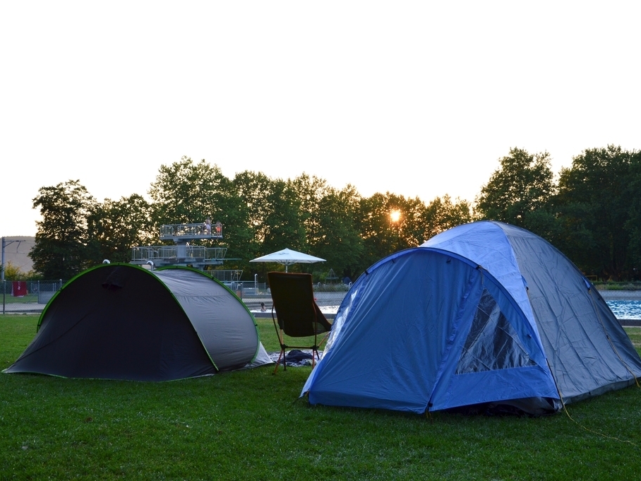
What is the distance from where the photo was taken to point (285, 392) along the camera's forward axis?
7091 millimetres

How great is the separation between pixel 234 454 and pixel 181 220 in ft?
166

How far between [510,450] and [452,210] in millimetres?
60228

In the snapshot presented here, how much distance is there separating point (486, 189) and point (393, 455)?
5076 centimetres

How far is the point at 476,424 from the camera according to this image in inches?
213

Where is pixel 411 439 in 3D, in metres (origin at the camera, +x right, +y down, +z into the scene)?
(0.73, 1.61, 4.92)

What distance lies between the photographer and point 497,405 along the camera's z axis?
226 inches

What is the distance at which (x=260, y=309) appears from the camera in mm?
23072

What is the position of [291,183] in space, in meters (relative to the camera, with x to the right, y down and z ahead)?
(-2.84, -5.61, 60.69)

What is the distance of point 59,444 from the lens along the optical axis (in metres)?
4.87

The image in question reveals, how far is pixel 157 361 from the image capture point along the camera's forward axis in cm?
792

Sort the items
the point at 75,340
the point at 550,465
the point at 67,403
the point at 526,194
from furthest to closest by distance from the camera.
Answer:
the point at 526,194 → the point at 75,340 → the point at 67,403 → the point at 550,465

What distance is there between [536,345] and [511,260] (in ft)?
3.55

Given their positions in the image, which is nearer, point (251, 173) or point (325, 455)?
point (325, 455)

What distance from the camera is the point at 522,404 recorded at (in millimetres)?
5699

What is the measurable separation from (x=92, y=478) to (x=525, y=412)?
3793mm

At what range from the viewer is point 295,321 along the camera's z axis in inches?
335

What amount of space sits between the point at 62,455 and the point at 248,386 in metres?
3.12

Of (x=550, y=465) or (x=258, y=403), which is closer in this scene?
(x=550, y=465)

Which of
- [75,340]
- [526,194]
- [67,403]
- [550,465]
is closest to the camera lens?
[550,465]

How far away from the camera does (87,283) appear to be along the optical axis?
8.60m

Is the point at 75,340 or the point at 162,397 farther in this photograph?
the point at 75,340

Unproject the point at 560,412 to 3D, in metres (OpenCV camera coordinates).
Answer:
(2.28, 1.64, 5.78)
